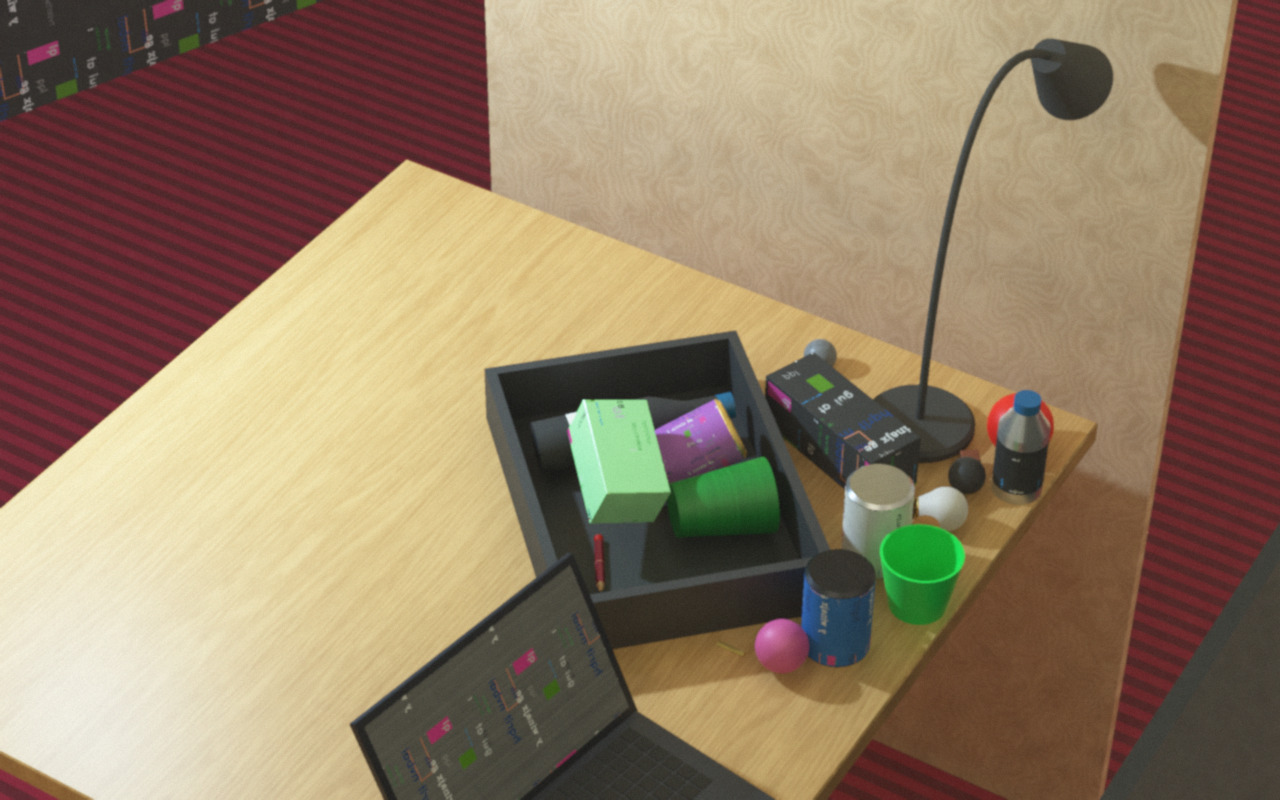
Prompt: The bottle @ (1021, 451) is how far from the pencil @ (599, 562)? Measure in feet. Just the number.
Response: 1.6

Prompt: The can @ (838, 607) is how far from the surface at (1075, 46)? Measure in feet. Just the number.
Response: 2.3

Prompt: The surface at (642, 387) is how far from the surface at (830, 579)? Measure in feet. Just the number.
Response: 1.5

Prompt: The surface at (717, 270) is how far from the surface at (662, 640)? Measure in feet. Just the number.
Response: 2.9

